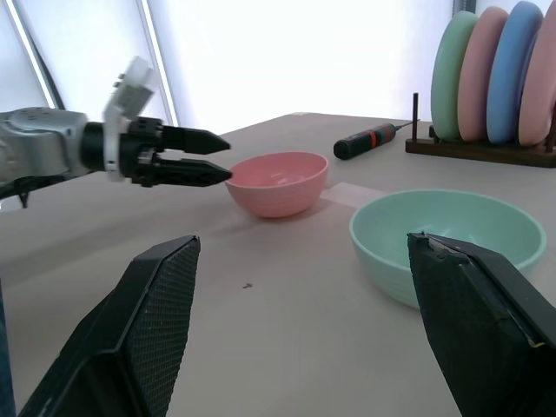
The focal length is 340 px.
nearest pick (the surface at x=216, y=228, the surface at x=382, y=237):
The surface at x=382, y=237
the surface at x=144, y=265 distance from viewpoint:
2.9 inches
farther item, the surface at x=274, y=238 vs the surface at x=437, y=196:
The surface at x=274, y=238
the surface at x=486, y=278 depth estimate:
2.7 inches
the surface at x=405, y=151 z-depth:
23.3 inches
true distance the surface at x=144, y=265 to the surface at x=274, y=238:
12.2 inches
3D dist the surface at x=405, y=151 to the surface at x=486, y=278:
22.3 inches
